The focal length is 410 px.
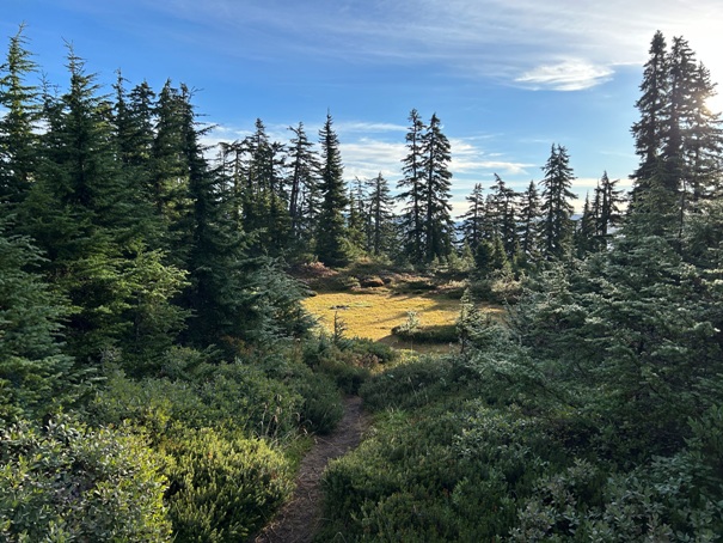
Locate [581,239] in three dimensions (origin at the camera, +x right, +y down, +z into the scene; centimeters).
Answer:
(1439, -207, 2655)

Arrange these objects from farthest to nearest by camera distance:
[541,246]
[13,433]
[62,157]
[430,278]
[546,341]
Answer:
[541,246] → [430,278] → [546,341] → [62,157] → [13,433]

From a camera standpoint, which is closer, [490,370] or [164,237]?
[490,370]

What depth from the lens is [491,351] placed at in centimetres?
1016

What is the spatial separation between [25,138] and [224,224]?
5.14 metres

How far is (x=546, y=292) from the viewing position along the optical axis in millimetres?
12758

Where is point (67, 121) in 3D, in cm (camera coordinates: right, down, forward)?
(-640, -326, 883)

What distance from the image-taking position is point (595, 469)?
5.14 m

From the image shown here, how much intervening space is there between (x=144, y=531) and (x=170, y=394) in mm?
3393

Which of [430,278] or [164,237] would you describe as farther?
[430,278]

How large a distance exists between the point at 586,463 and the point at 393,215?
2286 inches

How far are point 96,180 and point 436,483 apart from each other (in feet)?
30.0

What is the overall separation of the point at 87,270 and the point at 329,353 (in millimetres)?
8255

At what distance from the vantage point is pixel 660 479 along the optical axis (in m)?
4.61

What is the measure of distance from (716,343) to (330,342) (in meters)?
12.0

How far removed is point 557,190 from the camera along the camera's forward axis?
43.8m

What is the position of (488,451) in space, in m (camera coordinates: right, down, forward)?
(1.97, 2.79, 6.30)

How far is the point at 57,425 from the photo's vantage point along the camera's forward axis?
4754 millimetres

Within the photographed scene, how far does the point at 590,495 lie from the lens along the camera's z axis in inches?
196

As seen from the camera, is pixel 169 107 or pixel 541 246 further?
pixel 541 246

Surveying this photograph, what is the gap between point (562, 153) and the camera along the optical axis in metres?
43.3

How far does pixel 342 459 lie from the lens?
267 inches

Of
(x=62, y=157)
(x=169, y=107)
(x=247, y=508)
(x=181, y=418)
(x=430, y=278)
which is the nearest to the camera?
(x=247, y=508)
